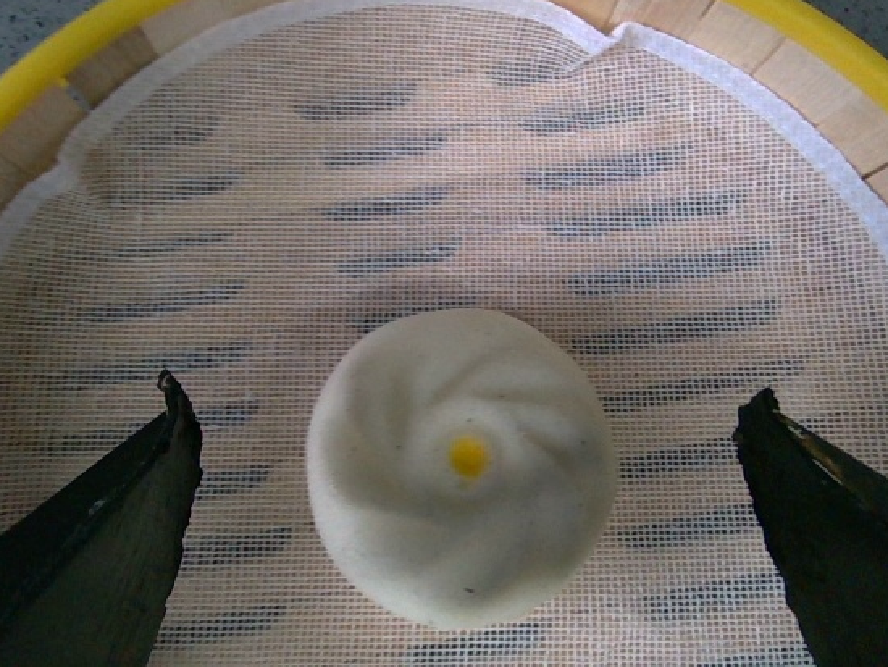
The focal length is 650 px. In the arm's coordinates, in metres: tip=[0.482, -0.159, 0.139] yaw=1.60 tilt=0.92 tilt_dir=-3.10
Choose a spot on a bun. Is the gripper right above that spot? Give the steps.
Bun: pixel (460, 462)
Where the gripper would land: (462, 425)
Offset right in the picture: about 0.000 m
Offset up in the picture: about -0.006 m
Picture right, in the arm's axes = (cos(yaw), sin(yaw)) = (cos(1.60), sin(1.60)) = (-0.029, 1.000)
Picture up, in the arm's axes = (-sin(yaw), cos(yaw)) = (-1.000, -0.029)
Move = offset right * picture right + offset up * picture up = 0.000 * (-0.029, 1.000) + (-0.006) * (-1.000, -0.029) = (0.006, 0.000) m
Goal = tip + move = (0.482, -0.159) + (0.006, 0.000) = (0.488, -0.159) m
Length of the move = sqrt(0.006^2 + 0.000^2) = 0.006 m
Lined up (within 0.02 m)? 0.006 < 0.02, so yes
